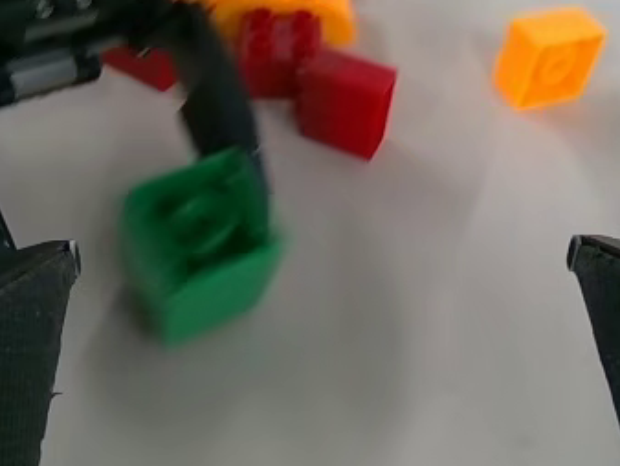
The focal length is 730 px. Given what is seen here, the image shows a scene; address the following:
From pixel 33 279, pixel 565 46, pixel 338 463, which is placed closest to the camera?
pixel 33 279

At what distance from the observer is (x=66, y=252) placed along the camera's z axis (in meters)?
0.10

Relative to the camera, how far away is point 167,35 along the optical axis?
0.21 m

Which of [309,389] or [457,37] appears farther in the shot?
[457,37]

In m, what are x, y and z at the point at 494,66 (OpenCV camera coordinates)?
(0.076, -0.069, 0.301)

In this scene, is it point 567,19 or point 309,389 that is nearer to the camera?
point 309,389

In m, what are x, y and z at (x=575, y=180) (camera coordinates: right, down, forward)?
(0.094, -0.019, 0.260)

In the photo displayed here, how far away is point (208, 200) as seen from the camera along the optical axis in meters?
0.20

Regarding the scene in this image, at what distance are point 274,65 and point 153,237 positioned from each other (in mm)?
106

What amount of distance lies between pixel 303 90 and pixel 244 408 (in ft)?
0.38

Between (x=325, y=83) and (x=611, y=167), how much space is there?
0.11 m

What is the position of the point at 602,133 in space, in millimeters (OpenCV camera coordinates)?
(111, -38, 277)

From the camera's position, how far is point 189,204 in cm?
19.3

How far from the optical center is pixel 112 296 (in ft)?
0.71

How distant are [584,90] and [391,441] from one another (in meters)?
0.18

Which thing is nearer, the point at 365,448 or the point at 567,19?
the point at 365,448

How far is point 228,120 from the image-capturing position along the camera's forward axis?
202 mm

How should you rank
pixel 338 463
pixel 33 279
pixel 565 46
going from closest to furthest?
pixel 33 279 → pixel 338 463 → pixel 565 46

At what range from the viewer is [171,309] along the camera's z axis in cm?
19.0

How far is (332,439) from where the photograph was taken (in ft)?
0.63

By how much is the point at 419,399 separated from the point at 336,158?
9.7 cm

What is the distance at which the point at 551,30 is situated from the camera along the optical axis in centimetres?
27.4
